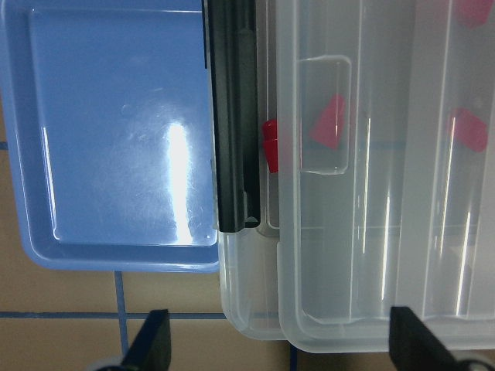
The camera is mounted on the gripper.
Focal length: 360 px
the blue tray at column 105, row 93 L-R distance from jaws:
left 18.4 cm
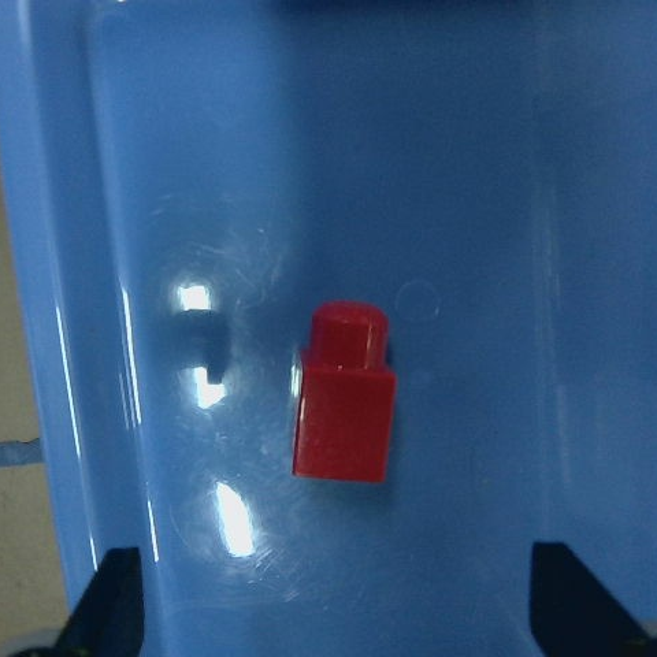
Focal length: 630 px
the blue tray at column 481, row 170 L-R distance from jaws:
right 5.7 cm
